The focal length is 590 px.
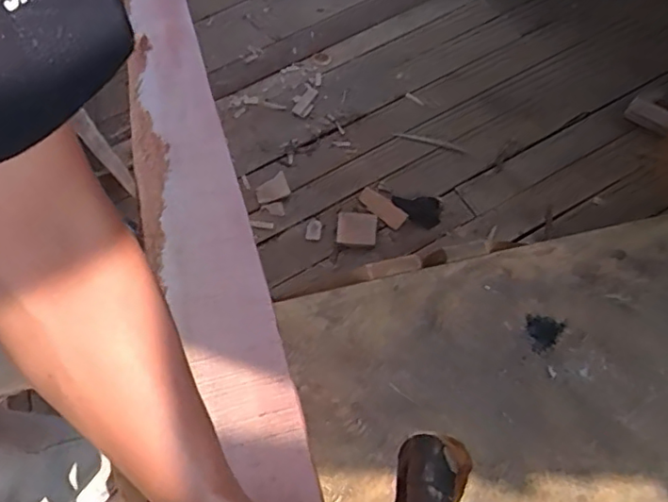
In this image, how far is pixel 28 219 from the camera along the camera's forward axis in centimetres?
24.4

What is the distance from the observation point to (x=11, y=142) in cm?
21.6

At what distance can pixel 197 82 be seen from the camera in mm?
887

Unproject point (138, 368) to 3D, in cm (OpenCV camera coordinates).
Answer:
(-9.9, 6.0, 29.3)

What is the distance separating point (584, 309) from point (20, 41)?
528mm

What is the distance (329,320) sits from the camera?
562 millimetres

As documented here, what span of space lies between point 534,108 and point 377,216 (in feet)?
1.57

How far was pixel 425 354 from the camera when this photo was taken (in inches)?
21.72

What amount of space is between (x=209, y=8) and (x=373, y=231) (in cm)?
80.9

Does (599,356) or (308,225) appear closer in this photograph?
(599,356)

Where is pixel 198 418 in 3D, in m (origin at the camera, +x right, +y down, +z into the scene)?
(-0.075, 0.092, 0.321)

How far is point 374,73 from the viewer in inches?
58.55

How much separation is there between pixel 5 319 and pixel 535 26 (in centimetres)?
159.3

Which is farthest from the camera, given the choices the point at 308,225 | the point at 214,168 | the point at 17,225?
the point at 308,225

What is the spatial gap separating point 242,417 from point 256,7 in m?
1.38

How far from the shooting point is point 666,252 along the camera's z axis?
0.60 meters

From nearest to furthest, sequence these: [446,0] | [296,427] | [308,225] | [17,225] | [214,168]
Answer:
[17,225] < [296,427] < [214,168] < [308,225] < [446,0]

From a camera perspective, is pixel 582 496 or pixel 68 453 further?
pixel 68 453

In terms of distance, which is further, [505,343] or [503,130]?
[503,130]

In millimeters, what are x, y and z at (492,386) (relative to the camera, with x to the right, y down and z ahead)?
(144, 124, 544)

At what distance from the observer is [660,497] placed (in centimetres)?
51.8

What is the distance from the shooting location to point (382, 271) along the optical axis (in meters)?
0.58

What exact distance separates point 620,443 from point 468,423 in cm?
13.4
